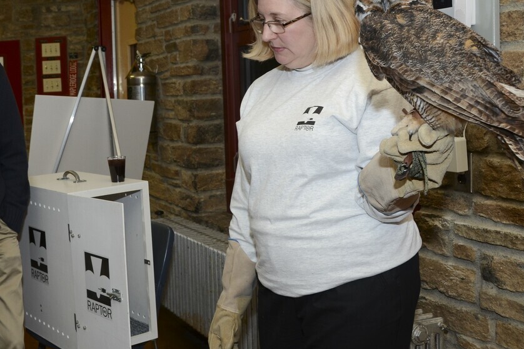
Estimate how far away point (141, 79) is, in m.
4.176
